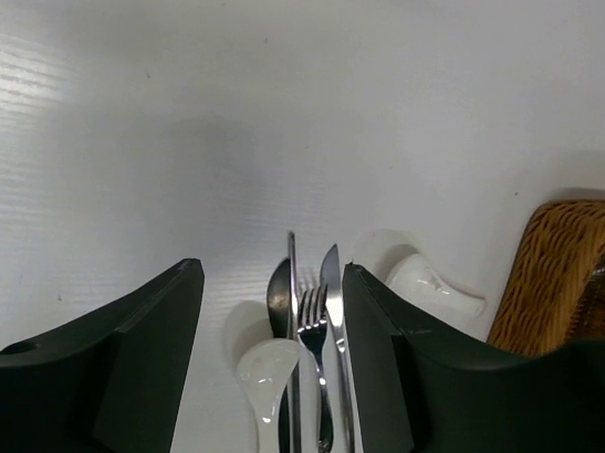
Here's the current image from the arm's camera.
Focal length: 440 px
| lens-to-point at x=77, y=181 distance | 211 millimetres. |
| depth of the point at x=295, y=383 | 315 millimetres. |
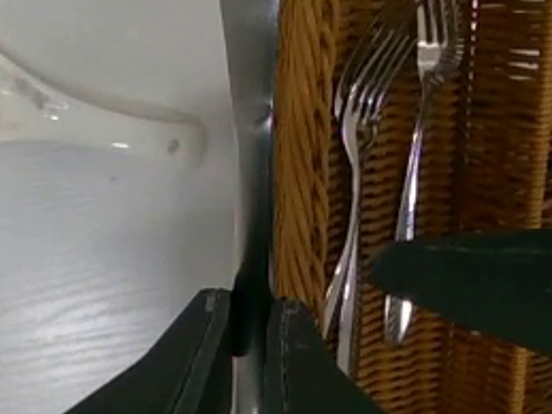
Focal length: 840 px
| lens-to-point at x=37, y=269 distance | 315 millimetres. |
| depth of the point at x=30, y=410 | 327 millimetres. |
